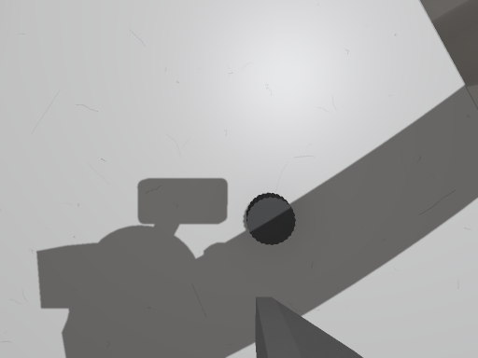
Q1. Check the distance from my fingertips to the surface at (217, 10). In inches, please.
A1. 8.6

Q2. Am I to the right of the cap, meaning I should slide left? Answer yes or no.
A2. no

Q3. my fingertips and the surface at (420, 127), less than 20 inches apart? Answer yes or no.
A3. yes

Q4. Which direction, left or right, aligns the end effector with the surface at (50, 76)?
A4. left

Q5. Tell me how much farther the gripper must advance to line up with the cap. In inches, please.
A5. 5.8

